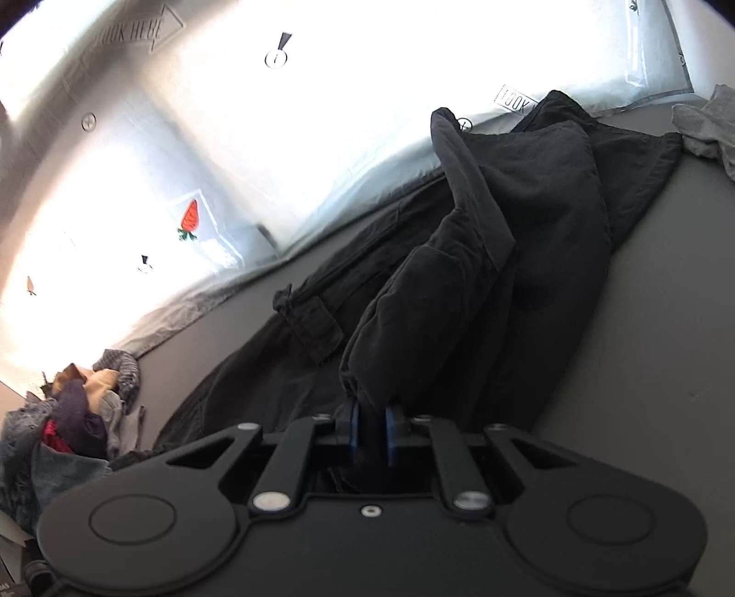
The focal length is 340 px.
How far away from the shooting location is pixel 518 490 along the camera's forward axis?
60 mm

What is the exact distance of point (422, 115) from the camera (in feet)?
1.390

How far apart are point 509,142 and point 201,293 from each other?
0.574 metres

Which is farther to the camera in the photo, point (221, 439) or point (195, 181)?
point (195, 181)

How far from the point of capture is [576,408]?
0.764 ft

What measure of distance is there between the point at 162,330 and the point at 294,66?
0.562 m

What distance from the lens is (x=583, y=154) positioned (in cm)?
32.7

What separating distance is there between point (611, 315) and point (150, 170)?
23.62 inches

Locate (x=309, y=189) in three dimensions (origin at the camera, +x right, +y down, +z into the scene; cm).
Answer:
(-9.7, -19.5, 47.5)

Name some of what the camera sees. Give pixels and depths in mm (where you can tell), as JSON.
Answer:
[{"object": "bright white carrot-print sheet", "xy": [193, 221], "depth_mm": 462}, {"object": "trousers", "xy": [528, 257], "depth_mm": 300}, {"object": "grey garment", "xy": [708, 124]}]

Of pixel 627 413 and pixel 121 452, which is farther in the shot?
pixel 121 452

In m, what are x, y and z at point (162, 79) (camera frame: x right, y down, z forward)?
(-0.281, -0.319, 0.297)

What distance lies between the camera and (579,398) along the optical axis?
237 millimetres

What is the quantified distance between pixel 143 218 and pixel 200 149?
0.153 m

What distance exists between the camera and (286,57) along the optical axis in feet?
1.066

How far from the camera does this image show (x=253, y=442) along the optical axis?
8.2 cm

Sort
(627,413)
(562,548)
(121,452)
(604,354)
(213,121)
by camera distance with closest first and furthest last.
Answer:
(562,548) < (627,413) < (604,354) < (213,121) < (121,452)

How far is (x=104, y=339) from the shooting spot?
23.72 inches
